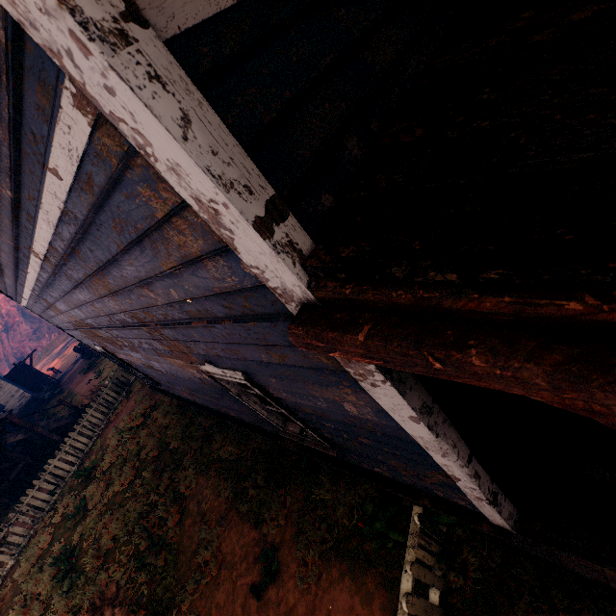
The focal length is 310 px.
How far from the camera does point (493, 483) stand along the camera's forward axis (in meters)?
2.38

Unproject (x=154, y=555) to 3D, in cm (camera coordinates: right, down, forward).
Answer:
(-337, 544, 676)

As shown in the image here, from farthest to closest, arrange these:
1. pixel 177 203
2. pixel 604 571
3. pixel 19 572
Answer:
pixel 19 572, pixel 604 571, pixel 177 203

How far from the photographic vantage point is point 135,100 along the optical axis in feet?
2.57

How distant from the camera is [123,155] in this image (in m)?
1.01

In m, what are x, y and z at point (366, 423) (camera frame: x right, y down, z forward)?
(0.42, 0.83, 2.22)

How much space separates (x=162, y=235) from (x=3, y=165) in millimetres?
941

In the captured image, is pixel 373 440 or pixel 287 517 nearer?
pixel 373 440

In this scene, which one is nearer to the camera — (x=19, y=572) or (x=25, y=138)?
(x=25, y=138)

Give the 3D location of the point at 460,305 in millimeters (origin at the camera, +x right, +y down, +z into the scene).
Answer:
(421, -7, 850)

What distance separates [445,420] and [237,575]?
18.8 feet

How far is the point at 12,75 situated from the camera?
0.95 meters

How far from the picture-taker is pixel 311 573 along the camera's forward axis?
14.7ft

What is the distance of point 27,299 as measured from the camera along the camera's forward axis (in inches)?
245

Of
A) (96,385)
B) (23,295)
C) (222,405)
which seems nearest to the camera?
(222,405)

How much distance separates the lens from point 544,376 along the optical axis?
713 millimetres

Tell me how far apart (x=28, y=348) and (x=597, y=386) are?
67.6 metres

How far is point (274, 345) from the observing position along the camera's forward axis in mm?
1835

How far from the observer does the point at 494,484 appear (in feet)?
7.87

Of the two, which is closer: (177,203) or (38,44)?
(38,44)

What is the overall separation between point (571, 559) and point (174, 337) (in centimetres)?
393

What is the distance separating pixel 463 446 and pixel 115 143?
95.4 inches

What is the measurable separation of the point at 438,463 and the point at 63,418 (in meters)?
19.1
